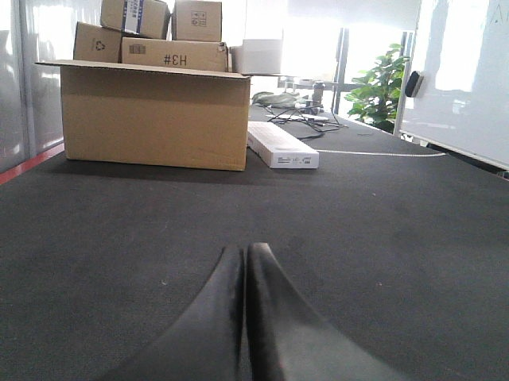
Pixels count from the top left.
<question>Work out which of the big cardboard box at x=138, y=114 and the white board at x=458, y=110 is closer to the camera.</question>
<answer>The big cardboard box.</answer>
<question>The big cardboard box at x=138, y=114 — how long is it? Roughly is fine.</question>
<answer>44 cm.</answer>
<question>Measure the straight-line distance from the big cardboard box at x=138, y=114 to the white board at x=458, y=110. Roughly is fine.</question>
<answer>113 cm.</answer>
